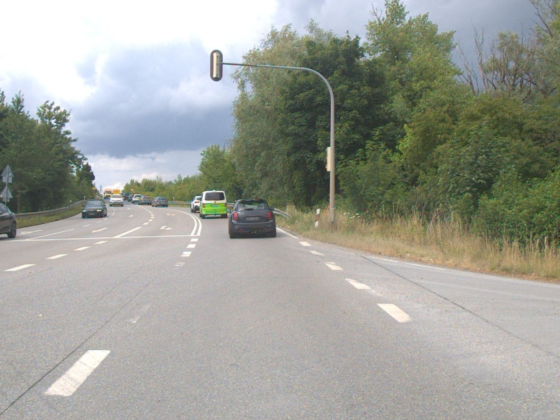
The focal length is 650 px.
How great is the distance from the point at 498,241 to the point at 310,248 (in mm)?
5272

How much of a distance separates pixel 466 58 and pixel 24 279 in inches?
1542

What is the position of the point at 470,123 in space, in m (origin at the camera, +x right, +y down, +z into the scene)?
(7.13, -3.09, 24.40)

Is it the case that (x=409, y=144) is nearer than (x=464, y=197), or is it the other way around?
(x=464, y=197)

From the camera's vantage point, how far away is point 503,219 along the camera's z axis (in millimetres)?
16475

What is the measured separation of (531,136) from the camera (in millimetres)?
24608

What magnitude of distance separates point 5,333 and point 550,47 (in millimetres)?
27833

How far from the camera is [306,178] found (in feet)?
126

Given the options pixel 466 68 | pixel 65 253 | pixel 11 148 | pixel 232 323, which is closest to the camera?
pixel 232 323

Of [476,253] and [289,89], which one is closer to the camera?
[476,253]

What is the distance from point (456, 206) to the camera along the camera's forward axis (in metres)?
19.8

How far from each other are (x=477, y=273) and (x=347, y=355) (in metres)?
8.56

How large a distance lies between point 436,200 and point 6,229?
17.7 meters

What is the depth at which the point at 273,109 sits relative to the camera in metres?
40.3

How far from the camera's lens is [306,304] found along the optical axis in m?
9.45

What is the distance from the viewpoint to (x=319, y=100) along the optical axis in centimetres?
3550

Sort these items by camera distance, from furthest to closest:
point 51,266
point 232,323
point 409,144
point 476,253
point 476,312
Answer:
point 409,144 → point 476,253 → point 51,266 → point 476,312 → point 232,323

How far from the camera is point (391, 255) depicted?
1728cm

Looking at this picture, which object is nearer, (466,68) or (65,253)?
(65,253)

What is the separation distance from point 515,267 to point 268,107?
27.9m

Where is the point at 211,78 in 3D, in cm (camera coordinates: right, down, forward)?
(-247, -452, 2335)

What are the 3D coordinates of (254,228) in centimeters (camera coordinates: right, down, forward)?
(-91, 63, 2309)

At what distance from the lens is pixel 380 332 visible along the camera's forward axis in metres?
7.57
